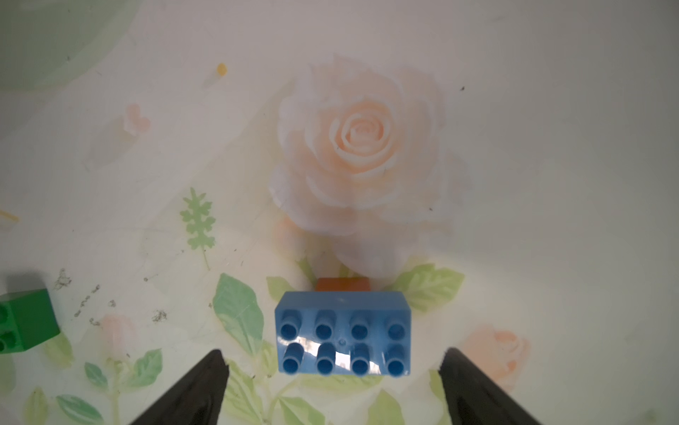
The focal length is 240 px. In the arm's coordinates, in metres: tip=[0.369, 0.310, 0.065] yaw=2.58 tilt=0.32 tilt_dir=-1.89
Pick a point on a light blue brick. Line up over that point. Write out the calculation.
Light blue brick: pixel (342, 342)
Where the gripper would land: (337, 334)
Error right in the picture ≈ 0.002 m
Error up in the picture ≈ -0.003 m
Picture right, in the arm's axes = (cos(yaw), sin(yaw)) = (cos(2.58), sin(2.58)) = (-0.846, 0.533)
Picture up, in the arm's axes = (-sin(yaw), cos(yaw)) = (-0.533, -0.846)
Move = error right · picture right + error up · picture up = 0.002 · (-0.846, 0.533) + (-0.003) · (-0.533, -0.846) = (0.000, 0.004) m
New position = tip + move = (0.369, 0.310) + (0.000, 0.004) = (0.369, 0.314) m
Distance to move = √(0.000² + 0.004²) = 0.004 m
Already lined up (within 0.02 m)? 0.004 < 0.02, so yes
